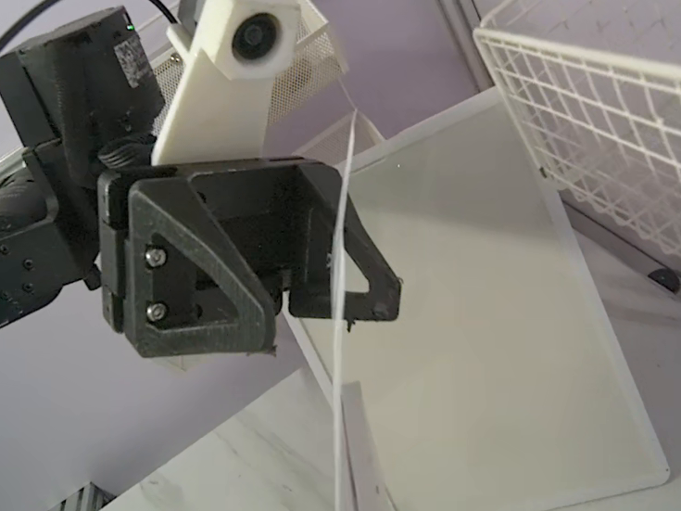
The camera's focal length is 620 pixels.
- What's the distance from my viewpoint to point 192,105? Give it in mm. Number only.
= 255
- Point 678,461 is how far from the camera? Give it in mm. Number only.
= 492
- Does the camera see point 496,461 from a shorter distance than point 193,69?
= No
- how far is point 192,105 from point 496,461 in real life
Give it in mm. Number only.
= 383
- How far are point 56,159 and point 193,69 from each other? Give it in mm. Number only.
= 118
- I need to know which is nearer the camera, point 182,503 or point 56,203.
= point 56,203
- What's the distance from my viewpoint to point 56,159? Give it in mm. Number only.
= 319
